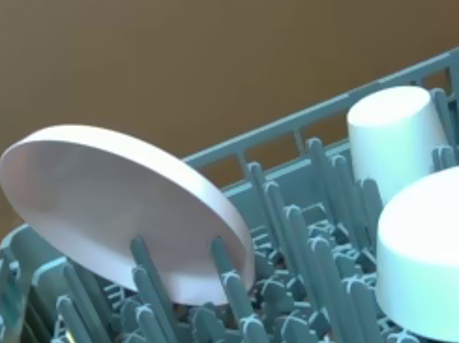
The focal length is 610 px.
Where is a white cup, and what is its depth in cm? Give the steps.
Pixel: (396, 126)
Opposite edges: (353, 159), (439, 119)
Size in the image = √((439 - 353)² + (159 - 119)²) = 95 px
Real size ≈ 6.2 cm
Distance = focal length × real size / size in the image = 610 × 6.2 / 95 = 39.8 cm
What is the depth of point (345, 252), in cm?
46.8
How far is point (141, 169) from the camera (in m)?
0.33
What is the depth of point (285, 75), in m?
0.58
